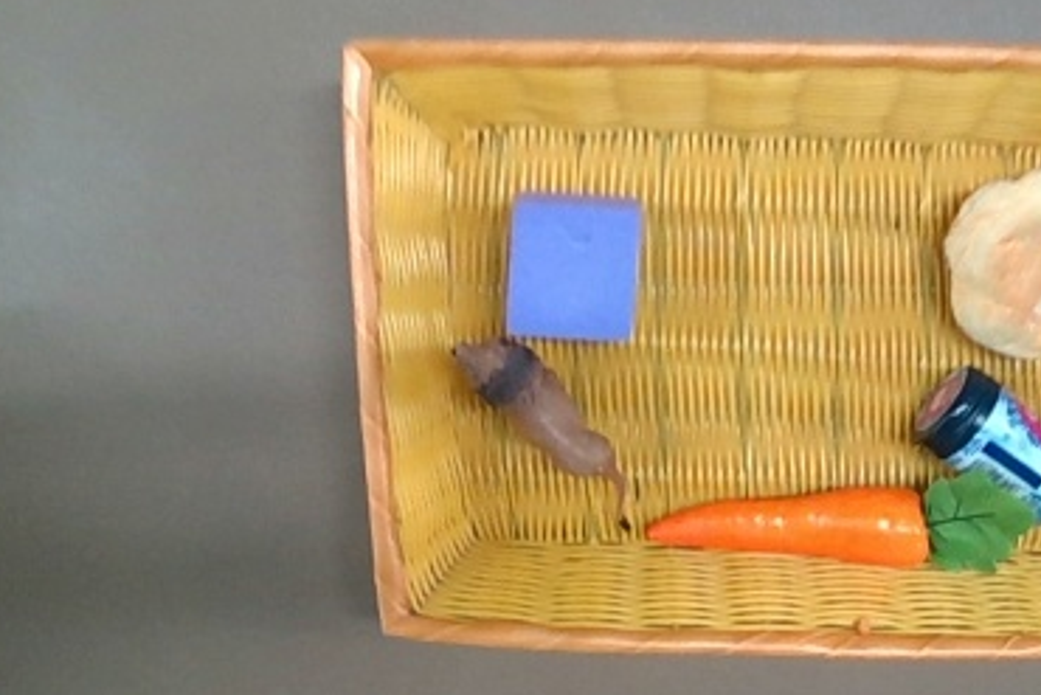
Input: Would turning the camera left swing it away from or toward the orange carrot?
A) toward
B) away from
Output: B) away from
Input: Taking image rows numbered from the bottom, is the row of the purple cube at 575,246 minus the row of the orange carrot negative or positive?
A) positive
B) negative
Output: A) positive
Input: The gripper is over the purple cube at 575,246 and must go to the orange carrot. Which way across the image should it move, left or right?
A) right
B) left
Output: A) right
